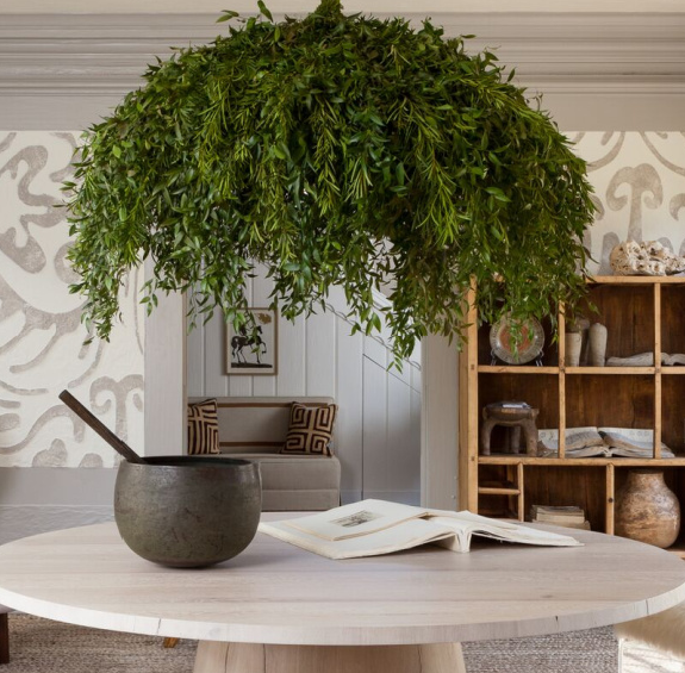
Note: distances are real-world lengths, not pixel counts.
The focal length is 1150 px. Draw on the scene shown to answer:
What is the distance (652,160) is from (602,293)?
61cm

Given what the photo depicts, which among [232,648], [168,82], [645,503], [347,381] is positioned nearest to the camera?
[168,82]

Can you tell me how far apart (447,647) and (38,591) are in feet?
2.90

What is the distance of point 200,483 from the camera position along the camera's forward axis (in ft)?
7.04

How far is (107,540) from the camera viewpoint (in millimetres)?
2542

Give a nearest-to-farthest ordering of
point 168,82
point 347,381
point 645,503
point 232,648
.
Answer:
point 168,82 → point 232,648 → point 645,503 → point 347,381

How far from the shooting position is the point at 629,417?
4.93m

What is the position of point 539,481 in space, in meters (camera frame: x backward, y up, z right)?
(-4.92, -0.63, 0.85)

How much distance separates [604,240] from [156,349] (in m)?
1.98

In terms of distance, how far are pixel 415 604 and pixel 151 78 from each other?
979 mm

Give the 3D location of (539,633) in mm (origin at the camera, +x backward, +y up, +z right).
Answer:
(-1765, -457, 303)

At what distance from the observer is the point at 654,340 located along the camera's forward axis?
14.9ft

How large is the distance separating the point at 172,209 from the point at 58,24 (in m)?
3.31

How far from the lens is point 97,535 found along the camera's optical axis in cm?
261

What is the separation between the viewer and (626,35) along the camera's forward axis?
477cm

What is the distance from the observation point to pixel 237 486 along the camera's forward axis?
2.18m

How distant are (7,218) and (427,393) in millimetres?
1957

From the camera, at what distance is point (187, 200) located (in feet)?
6.04

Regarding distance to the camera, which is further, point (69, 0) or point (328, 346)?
point (328, 346)

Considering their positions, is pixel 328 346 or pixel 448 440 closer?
pixel 448 440

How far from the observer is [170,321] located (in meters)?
5.04

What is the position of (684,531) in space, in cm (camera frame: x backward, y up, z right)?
(-481, -83, 145)
